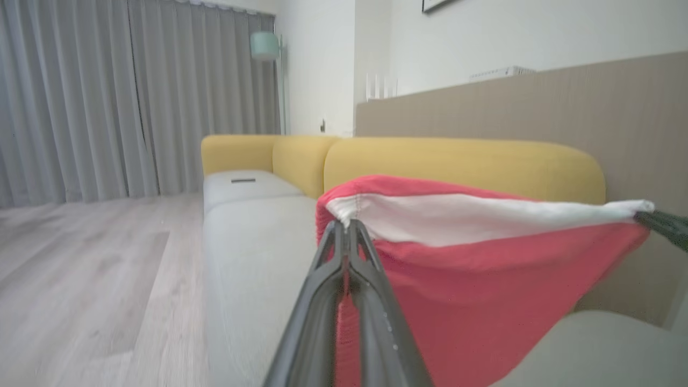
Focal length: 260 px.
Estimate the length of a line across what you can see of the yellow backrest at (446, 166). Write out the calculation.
Real span ≈ 109.3 cm
Edge pixels: (325, 161), (602, 174)
Span in pixels = √((602 - 325)² + (174 - 161)²) = 277 px
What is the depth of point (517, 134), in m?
0.83
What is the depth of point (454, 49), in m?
1.31
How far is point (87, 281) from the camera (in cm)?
120.1
